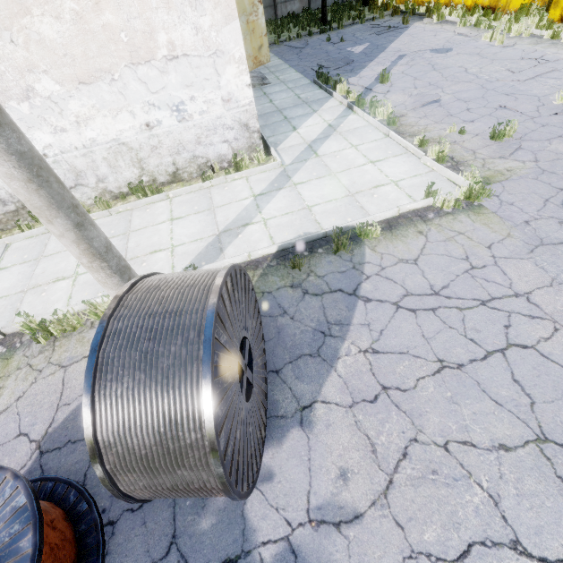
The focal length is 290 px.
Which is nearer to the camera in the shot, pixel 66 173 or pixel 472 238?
pixel 472 238

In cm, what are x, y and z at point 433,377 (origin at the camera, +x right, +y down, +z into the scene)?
(188, 118, 356)

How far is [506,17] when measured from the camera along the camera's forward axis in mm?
12897

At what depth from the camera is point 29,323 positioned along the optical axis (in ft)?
15.9

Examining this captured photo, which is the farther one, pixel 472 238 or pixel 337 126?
pixel 337 126

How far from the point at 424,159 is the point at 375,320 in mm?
4536

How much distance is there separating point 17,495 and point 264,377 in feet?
8.27

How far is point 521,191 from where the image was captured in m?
5.55

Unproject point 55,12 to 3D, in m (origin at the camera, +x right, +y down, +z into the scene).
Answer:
(-4.01, -4.77, 5.03)

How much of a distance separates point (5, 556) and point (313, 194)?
6584 millimetres

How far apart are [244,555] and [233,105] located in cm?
799

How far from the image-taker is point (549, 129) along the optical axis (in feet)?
22.4

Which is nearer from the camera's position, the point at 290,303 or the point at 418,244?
the point at 290,303

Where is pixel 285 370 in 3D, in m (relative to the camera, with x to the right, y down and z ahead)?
(0.06, 1.20, 3.88)

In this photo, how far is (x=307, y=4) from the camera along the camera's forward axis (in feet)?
76.9

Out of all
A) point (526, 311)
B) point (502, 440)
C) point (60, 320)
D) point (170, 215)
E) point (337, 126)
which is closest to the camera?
point (502, 440)

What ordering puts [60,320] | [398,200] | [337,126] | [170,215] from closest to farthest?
[60,320]
[398,200]
[170,215]
[337,126]

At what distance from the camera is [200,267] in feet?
17.2

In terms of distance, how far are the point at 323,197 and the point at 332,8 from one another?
2428 cm

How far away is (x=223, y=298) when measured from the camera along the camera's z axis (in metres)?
2.29

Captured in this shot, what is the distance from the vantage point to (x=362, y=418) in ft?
10.9

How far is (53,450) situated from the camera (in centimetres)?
363

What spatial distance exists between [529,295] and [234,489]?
179 inches
